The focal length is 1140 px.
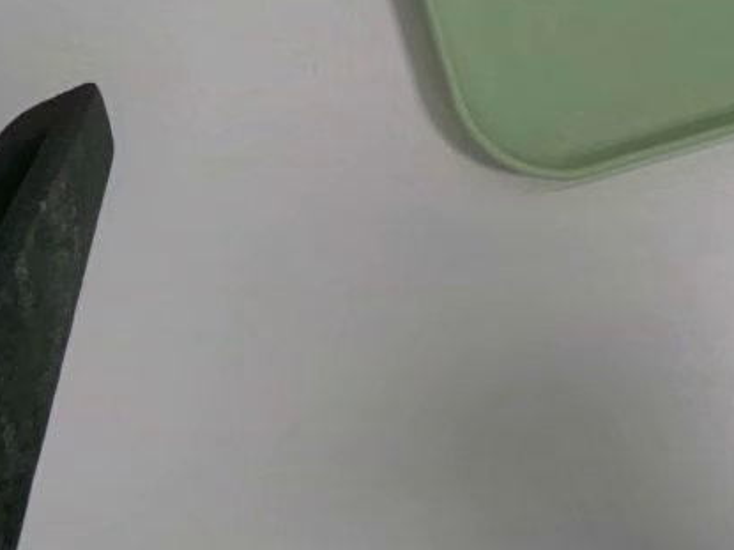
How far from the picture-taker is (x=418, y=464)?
350 mm

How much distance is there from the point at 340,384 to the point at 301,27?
108mm

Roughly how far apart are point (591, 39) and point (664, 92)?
0.094 feet

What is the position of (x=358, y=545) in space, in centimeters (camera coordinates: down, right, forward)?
(8.0, -0.2, 35.0)

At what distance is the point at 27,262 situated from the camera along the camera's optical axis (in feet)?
0.329

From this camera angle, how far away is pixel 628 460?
0.355 m

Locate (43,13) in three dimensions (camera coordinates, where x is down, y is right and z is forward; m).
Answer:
(-0.078, -0.095, 0.338)

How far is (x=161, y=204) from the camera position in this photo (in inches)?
13.49

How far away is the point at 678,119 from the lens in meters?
0.352

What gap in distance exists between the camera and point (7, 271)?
0.096 meters

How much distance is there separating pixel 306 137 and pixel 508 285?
7.6 cm

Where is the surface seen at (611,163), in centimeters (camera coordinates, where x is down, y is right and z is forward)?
(-3.4, 7.4, 34.0)

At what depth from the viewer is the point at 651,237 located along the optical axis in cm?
35.4

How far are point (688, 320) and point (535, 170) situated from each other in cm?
7.0

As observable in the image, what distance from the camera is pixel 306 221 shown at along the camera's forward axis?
0.346 metres

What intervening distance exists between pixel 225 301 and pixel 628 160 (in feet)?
0.420

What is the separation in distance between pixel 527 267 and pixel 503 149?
0.037 meters

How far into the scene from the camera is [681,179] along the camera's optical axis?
0.354m
